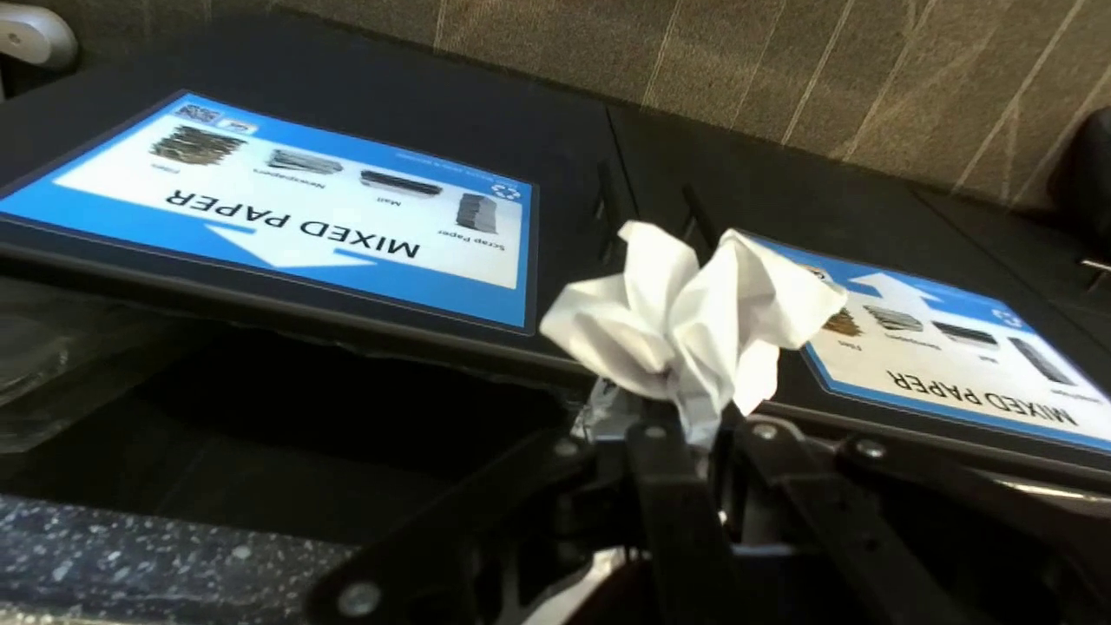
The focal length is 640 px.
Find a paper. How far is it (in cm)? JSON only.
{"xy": [694, 322], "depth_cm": 13.7}
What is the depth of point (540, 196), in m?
0.530
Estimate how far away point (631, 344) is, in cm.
14.1
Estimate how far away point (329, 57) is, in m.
0.682
